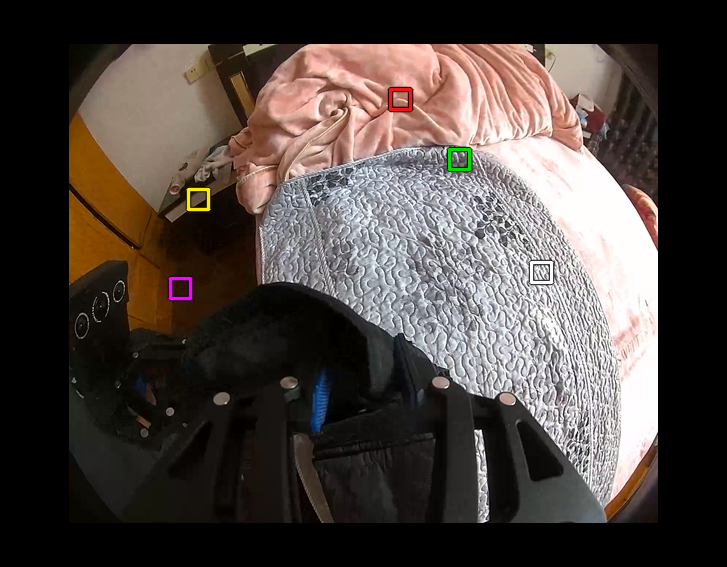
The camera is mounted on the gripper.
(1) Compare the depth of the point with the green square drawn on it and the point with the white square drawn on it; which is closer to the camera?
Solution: Looking at the point with the green square drawn on it and the point with the white square drawn on it, what sits nearer the lens is the point with the white square drawn on it.
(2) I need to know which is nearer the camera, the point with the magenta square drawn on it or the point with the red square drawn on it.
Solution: Depth-wise, of the point with the magenta square drawn on it and the point with the red square drawn on it, the nearer is the point with the red square drawn on it.
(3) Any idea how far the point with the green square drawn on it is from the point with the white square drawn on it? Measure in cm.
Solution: Going straight from the point with the green square drawn on it to the point with the white square drawn on it covers 35.6 centimeters.
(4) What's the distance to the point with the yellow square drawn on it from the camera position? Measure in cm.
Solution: The camera is separated from the point with the yellow square drawn on it by 75.6 centimeters.
